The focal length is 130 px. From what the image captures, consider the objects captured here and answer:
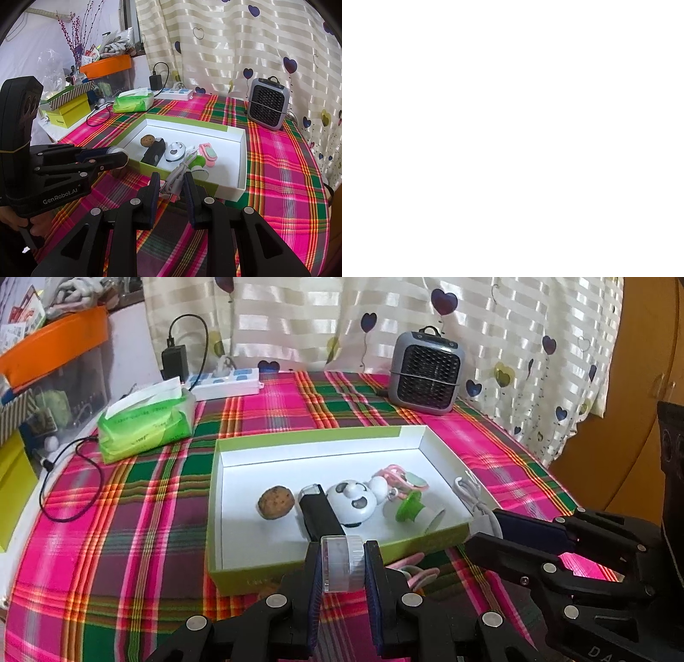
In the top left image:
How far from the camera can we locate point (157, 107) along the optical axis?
0.432m

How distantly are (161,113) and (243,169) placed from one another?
29.4 cm

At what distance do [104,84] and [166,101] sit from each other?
0.323 m

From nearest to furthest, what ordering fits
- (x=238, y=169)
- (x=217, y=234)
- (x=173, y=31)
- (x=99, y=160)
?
(x=217, y=234), (x=99, y=160), (x=238, y=169), (x=173, y=31)

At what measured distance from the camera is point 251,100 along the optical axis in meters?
0.305

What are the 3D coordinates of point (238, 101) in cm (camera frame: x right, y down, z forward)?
(27.9, -17.0, 46.2)

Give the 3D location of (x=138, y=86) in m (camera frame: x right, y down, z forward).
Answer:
(-0.180, -0.315, 0.676)

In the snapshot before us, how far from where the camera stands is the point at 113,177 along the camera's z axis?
8.54 inches

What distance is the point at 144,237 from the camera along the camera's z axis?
0.136 meters

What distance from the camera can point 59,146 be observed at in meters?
0.133

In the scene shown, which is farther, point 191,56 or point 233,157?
point 191,56

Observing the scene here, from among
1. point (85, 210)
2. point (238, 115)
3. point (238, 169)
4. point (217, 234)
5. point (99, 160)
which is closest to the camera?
point (217, 234)

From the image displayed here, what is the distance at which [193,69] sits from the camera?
47.0 cm

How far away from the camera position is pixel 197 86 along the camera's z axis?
525 mm

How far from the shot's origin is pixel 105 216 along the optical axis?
6.5cm

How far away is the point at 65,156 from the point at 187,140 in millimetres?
232

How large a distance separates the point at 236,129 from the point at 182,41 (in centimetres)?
40.3

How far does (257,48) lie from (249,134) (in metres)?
0.330

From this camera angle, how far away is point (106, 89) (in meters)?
0.534

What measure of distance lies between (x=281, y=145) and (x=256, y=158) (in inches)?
4.32

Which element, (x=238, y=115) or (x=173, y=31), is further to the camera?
(x=173, y=31)

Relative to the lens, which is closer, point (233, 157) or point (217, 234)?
point (217, 234)

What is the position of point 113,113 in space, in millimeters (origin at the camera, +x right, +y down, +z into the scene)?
(-205, -106, 436)
